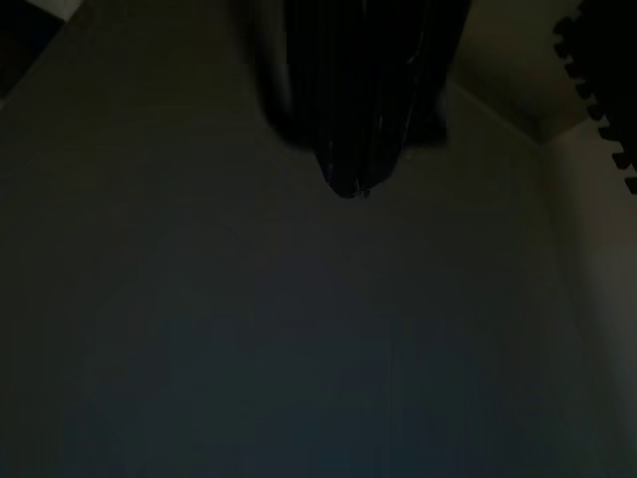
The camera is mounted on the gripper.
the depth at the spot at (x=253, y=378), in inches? 15.0
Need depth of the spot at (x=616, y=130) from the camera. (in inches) 31.0
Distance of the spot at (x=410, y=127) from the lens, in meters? 0.082
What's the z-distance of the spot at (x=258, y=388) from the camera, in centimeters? 37.9
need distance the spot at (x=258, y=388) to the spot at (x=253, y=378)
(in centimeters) 1.1
